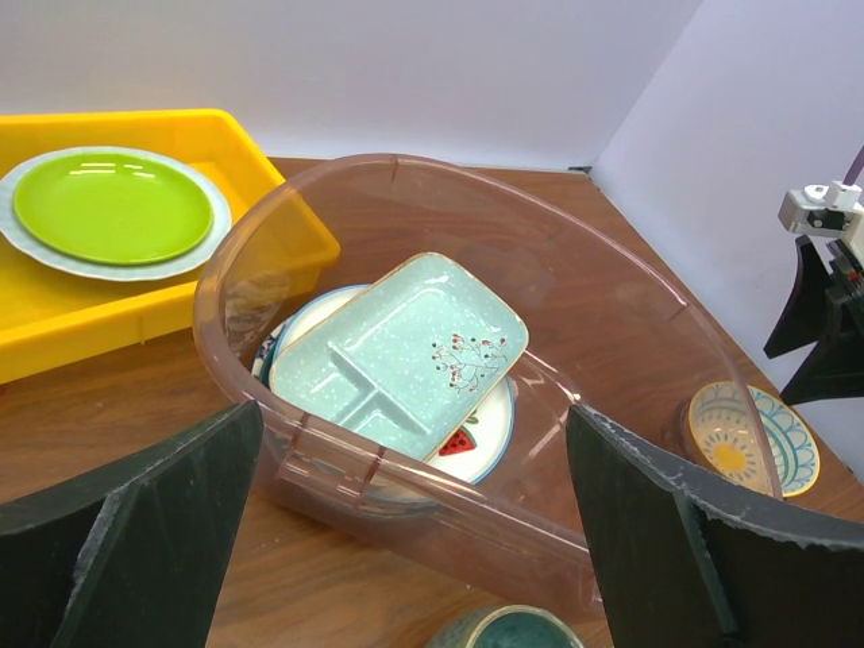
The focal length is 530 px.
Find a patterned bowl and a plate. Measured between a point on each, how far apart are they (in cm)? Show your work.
Patterned bowl: pixel (716, 417), depth ≈ 45.4 cm
Plate: pixel (400, 365), depth ≈ 43.9 cm
Difference across the image ≈ 27.7 cm
Depth difference = 45.4 - 43.9 = 1.5 cm
Straight-line distance = √(difference across the image² + depth difference²) = √(27.7² + 1.5²) = 27.7 cm
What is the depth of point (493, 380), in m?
0.443
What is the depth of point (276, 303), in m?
0.450
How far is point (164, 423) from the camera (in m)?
0.398
